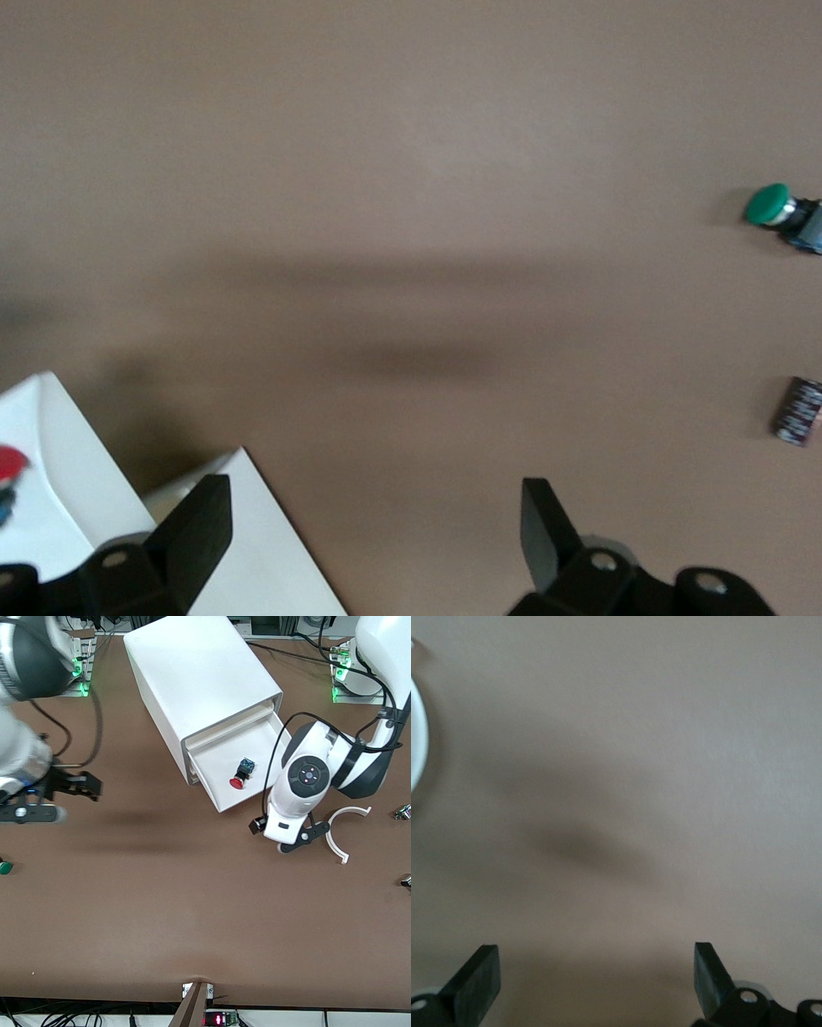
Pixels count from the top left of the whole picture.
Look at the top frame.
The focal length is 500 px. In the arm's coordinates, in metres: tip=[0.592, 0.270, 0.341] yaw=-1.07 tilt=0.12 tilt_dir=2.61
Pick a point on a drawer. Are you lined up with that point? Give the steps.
Drawer: pixel (76, 501)
Spot straight below the gripper: (436, 307)
Offset right in the image ≈ -0.273 m
Offset up in the image ≈ -0.123 m
Image right, in the arm's axes = (cos(yaw), sin(yaw)) = (cos(-1.07), sin(-1.07)) = (0.480, -0.877)
Image up, in the arm's axes = (-sin(yaw), cos(yaw)) = (0.877, 0.480)
Move = offset right × image right + offset up × image up = -0.273 × (0.480, -0.877) + (-0.123) × (0.877, 0.480) = (-0.239, 0.180) m
Goal = tip + move = (0.592, 0.270) + (-0.239, 0.180) = (0.353, 0.450) m
Length of the move = √((-0.239)² + 0.180²) = 0.299 m
Lined up (within 0.02 m)? 0.299 ≥ 0.02, so no
